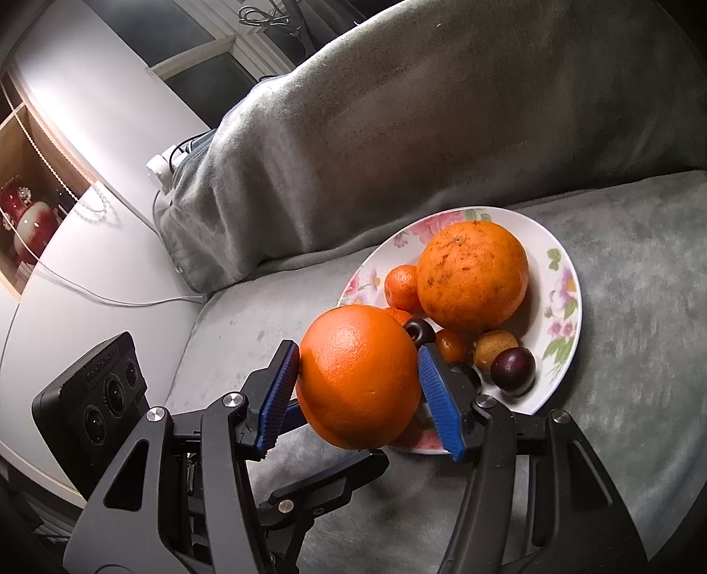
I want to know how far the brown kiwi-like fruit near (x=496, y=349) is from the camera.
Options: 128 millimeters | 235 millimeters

128 millimeters

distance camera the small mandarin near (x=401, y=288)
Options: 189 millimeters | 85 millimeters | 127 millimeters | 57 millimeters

189 millimeters

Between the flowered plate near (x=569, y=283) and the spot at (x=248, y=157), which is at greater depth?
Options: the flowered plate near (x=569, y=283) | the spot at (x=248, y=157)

the spot at (x=248, y=157)

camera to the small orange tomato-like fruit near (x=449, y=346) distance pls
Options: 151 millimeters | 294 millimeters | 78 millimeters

151 millimeters

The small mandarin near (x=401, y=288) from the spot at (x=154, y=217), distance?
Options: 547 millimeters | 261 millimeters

547 millimeters

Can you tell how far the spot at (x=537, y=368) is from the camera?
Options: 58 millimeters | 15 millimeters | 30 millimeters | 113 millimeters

113 millimeters

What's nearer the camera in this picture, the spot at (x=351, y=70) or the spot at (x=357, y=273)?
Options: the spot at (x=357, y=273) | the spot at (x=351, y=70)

the spot at (x=351, y=70)

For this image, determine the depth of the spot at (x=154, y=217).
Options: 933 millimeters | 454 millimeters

454 millimeters

